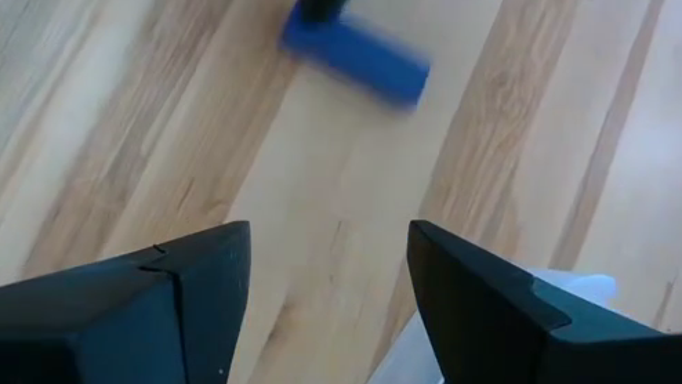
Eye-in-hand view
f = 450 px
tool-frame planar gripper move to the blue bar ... Right by 0.9 in, then up by 1.2 in
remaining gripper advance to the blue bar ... 5.4 in
